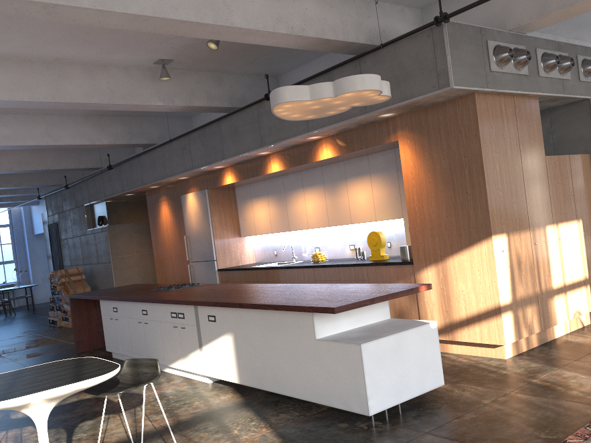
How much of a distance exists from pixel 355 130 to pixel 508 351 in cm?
313

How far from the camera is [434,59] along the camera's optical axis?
5.66 m

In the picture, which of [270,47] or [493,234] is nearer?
[493,234]

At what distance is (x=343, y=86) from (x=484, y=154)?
6.07ft

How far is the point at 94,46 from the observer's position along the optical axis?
6.95 metres

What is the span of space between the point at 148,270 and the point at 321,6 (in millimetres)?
8778

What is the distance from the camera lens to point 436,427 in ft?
14.2

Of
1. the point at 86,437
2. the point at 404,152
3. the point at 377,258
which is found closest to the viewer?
the point at 86,437

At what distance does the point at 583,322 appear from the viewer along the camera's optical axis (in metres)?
6.96

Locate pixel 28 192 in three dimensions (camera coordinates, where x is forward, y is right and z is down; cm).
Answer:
(1684, -751, -82)

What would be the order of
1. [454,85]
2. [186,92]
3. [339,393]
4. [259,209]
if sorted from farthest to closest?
1. [259,209]
2. [186,92]
3. [454,85]
4. [339,393]

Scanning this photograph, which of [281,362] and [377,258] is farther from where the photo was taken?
[377,258]

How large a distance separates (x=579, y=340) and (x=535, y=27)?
337cm

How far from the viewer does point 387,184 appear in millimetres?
7702

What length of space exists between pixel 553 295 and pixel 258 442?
3820 millimetres

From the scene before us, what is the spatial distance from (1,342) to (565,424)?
11.4 meters

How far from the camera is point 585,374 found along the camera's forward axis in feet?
16.8

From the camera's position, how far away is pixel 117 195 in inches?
482

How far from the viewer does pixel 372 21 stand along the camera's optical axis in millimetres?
6503

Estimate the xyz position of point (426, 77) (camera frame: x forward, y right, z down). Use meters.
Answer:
(5.75, 1.27, -1.39)

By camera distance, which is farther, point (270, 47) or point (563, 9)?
point (270, 47)

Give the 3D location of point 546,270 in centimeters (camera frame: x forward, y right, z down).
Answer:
(645, 276, 53)

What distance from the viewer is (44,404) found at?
3.20 meters
